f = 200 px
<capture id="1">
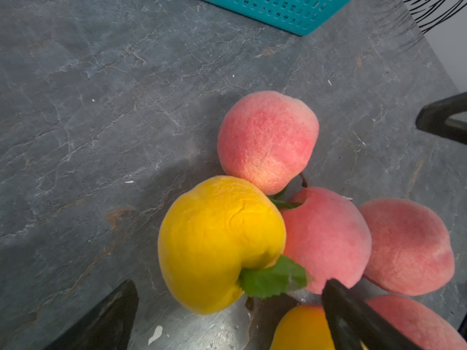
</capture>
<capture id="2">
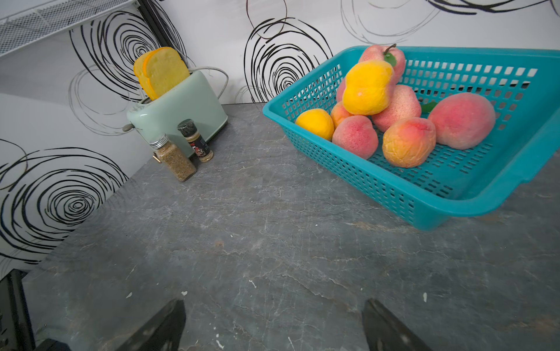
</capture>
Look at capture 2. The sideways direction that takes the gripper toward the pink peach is right.
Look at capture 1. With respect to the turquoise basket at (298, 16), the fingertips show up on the left side of the frame.
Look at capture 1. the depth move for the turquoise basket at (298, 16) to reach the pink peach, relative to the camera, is closer
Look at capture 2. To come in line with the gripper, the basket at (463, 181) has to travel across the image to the left.
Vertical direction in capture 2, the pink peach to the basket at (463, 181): down.
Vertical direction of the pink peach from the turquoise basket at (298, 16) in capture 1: down
